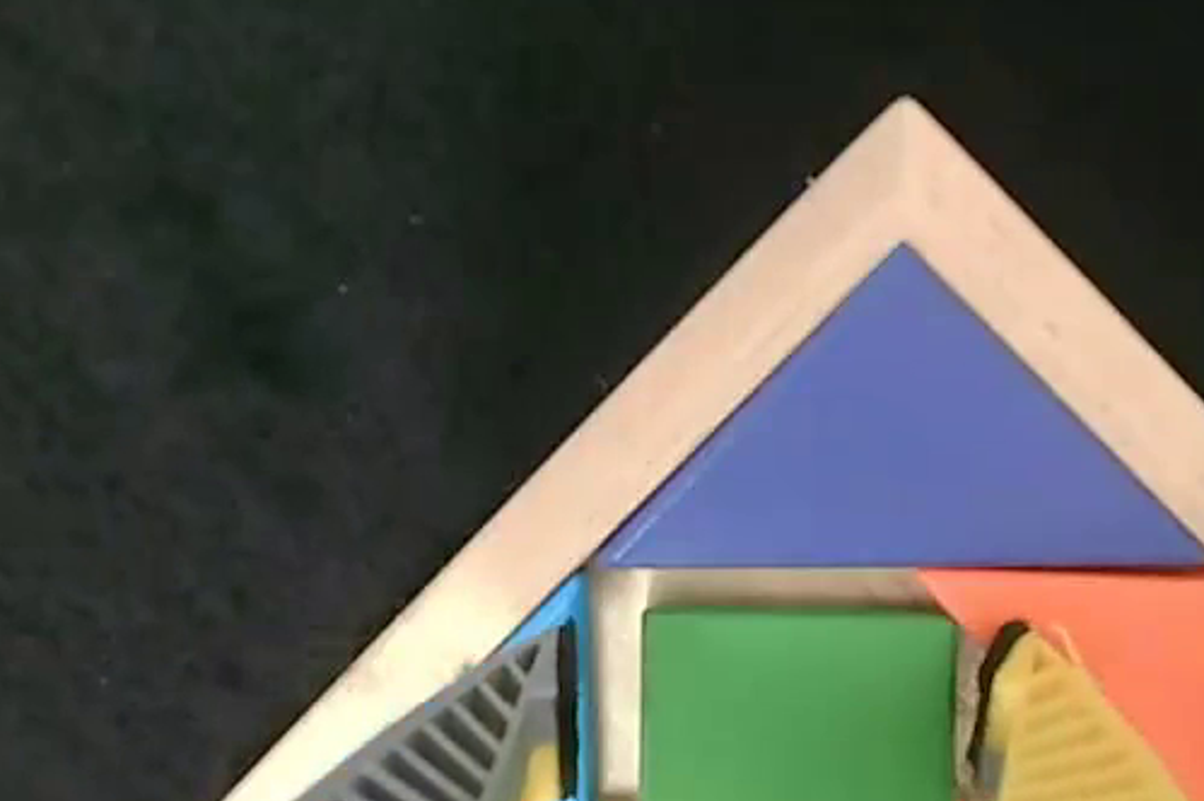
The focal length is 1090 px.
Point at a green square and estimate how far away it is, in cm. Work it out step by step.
Pixel: (799, 763)
Opposite edges: (640, 766), (956, 771)
Size in pixels = sqrt((956 - 640)^2 + (771 - 766)^2) = 316 px
Physical size: about 3.6 cm
Depth = focal length * physical size / size in pixels = 1090 * 3.6 / 316 = 12.4 cm
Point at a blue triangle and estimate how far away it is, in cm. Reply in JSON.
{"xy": [910, 447], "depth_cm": 12.2}
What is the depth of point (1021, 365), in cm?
11.8
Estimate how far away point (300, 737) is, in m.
0.139
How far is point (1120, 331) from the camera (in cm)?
11.7
